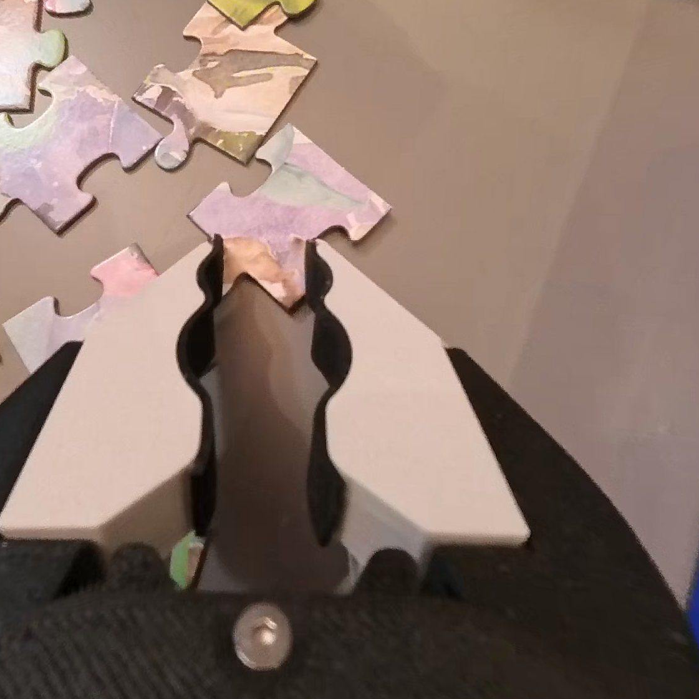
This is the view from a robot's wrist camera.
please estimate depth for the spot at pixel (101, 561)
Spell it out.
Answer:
Six centimetres
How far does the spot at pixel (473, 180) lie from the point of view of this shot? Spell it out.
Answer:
Seventeen centimetres
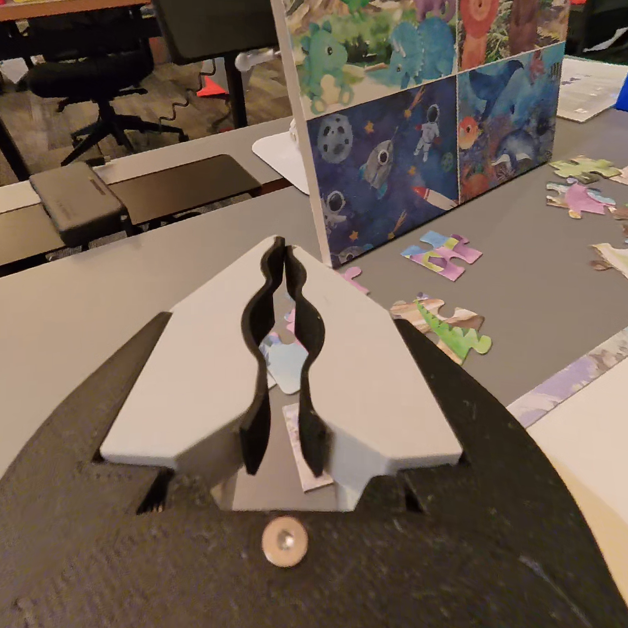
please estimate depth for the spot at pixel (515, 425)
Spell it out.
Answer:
Seven centimetres
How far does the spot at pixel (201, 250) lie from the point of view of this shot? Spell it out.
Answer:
Thirty-two centimetres
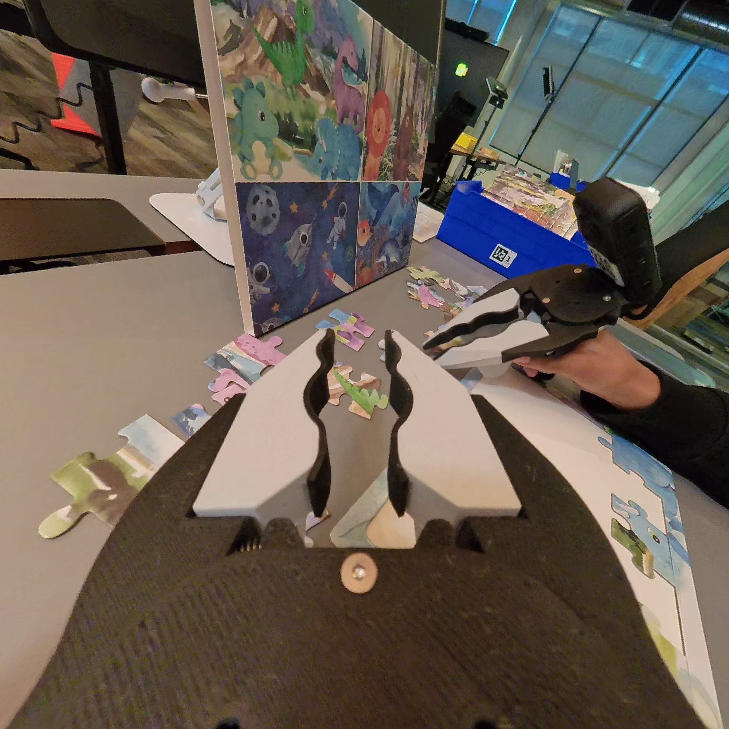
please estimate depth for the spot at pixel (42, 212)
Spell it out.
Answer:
Twenty-seven centimetres
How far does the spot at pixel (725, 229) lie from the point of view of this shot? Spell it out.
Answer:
One hundred fifty-seven centimetres
